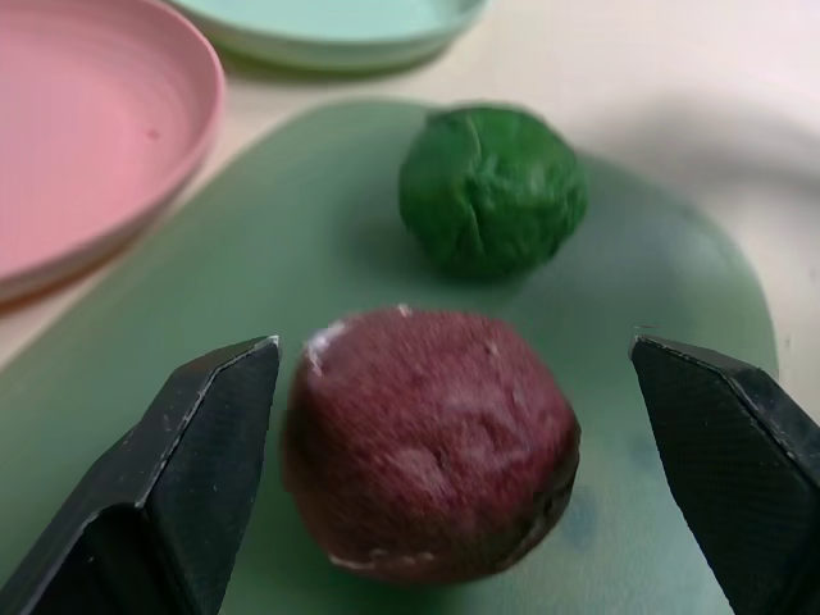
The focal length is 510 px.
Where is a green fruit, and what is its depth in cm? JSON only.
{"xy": [491, 185], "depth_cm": 14.1}
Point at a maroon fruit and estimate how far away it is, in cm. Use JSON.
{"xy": [431, 438], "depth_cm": 8.3}
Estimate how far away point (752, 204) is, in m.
0.226
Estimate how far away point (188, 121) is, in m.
0.197
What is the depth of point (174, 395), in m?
0.069
